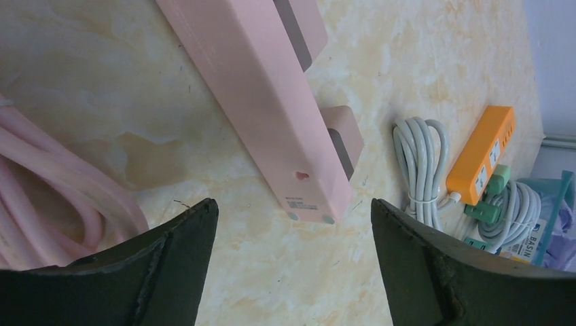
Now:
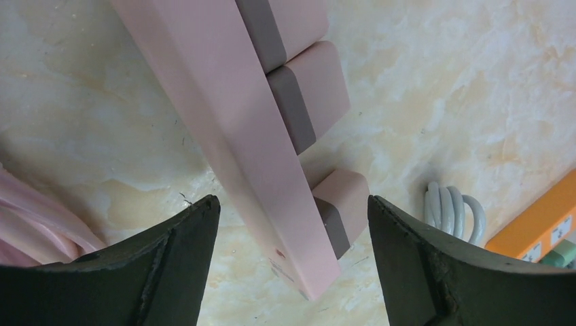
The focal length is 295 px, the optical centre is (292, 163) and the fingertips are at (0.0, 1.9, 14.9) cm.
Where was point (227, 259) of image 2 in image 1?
[243, 214]
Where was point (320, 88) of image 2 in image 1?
[307, 15]
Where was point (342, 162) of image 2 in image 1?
[324, 104]
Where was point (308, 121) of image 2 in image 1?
[303, 43]
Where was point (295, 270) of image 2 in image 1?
[320, 186]
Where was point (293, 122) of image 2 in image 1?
[294, 41]
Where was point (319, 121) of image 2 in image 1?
[311, 45]
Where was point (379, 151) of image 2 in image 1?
[351, 94]
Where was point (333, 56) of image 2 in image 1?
out of view
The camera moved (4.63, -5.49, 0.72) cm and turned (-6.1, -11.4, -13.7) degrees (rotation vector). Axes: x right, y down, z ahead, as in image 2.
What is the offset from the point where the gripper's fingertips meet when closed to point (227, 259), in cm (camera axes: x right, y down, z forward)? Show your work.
Same point in image 1: (243, 214)
Lens distortion: small
Without the rotation = (243, 214) rotated by (6.1, 11.4, 13.7) degrees = (295, 176)
Disparity in y = 176 - 259 = -83 px
Pixels from centre = 176 - 163 = 13 px
Depth = (focal length × move down - pixels from centre × move ahead) / disparity = (295 × (-5.49) - 13 × 0.72) / (-83) = (-1619.55 - 9.36) / (-83) = -1628.91 / (-83) = 19.6 cm
Right of the camera = (x - centre x) × depth / focal length = (227 - 292) × 19.6 / 295 = -4.3 cm
Down from the camera = (y - centre y) × depth / focal length = (259 - 163) × 19.6 / 295 = 6.4 cm
Offset = (right, down, depth) - fingertips = (-4.3, 6.4, 19.6) - (0.0, 1.9, 14.9) = (-4.3, 4.5, 4.7) cm
Between the fingers? no
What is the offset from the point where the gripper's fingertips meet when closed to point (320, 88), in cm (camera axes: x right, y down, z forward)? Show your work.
Same point in image 1: (307, 15)
Lens distortion: small
Without the rotation = (307, 15) rotated by (6.1, 11.4, 13.7) degrees = (413, -18)
Disparity in y = -18 - 88 = -106 px
Pixels from centre = -18 - 163 = -181 px
Depth = (focal length × move down - pixels from centre × move ahead) / disparity = (295 × (-5.49) - (-181) × 0.72) / (-106) = (-1619.55 - (-130.32)) / (-106) = -1489.23 / (-106) = 14.0 cm
Right of the camera = (x - centre x) × depth / focal length = (320 - 292) × 14.0 / 295 = 1.3 cm
Down from the camera = (y - centre y) × depth / focal length = (88 - 163) × 14.0 / 295 = -3.6 cm
Offset = (right, down, depth) - fingertips = (1.3, -3.6, 14.0) - (0.0, 1.9, 14.9) = (1.3, -5.5, -0.9) cm
Between the fingers? no
